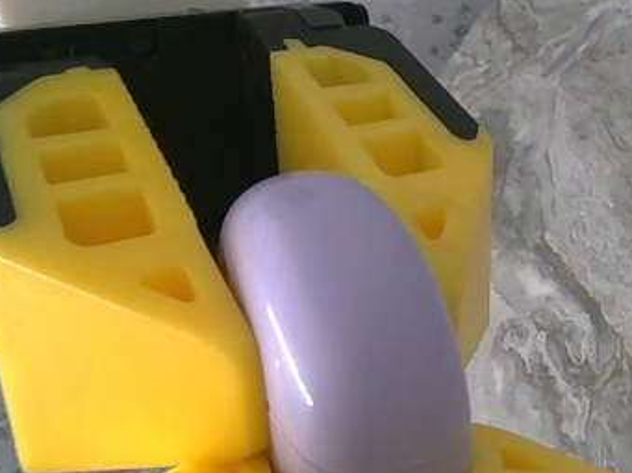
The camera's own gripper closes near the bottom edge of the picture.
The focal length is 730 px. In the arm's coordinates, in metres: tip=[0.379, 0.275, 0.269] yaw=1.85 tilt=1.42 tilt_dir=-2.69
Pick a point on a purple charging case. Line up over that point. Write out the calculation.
Purple charging case: pixel (330, 277)
Where the gripper would land: (368, 467)
Offset right in the picture ≈ 0.023 m (measured parallel to the ground, though from here the point appears left of the landing spot)
Offset up in the picture ≈ 0.002 m
Picture right, in the arm's axes = (cos(yaw), sin(yaw)) = (cos(1.85), sin(1.85)) = (-0.276, 0.961)
Picture up, in the arm's axes = (-sin(yaw), cos(yaw)) = (-0.961, -0.276)
Move = offset right × picture right + offset up × picture up = 0.023 × (-0.276, 0.961) + 0.002 × (-0.961, -0.276) = (-0.008, 0.022) m
New position = tip + move = (0.379, 0.275) + (-0.008, 0.022) = (0.371, 0.297) m
Length of the move = √((-0.008)² + 0.022²) = 0.023 m
Lined up to begin with (within 0.02 m)? 0.023 ≥ 0.02, so no
